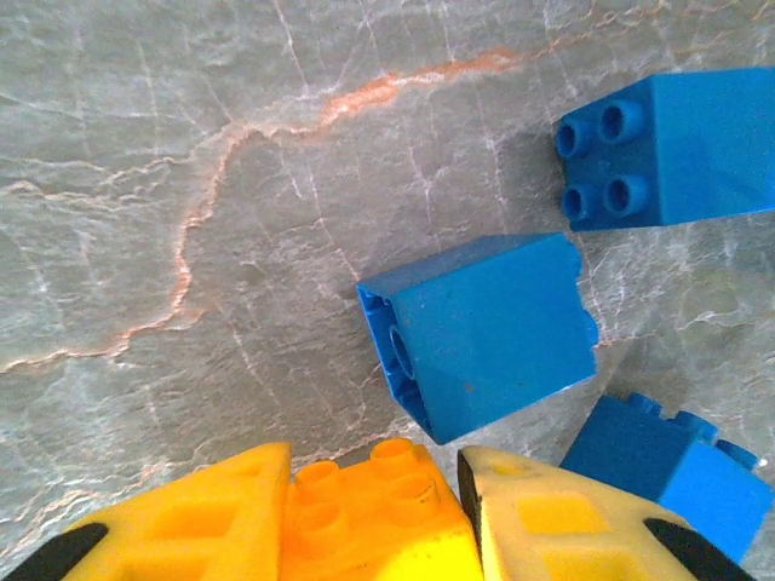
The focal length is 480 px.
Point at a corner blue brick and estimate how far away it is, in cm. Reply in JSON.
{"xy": [692, 147], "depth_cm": 10.1}
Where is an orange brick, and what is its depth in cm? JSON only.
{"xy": [363, 490], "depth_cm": 8.4}
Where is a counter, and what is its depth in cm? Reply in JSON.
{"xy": [181, 147], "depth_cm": 10.5}
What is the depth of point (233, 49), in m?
0.11
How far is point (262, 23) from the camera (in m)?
0.11
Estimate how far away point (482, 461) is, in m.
0.08
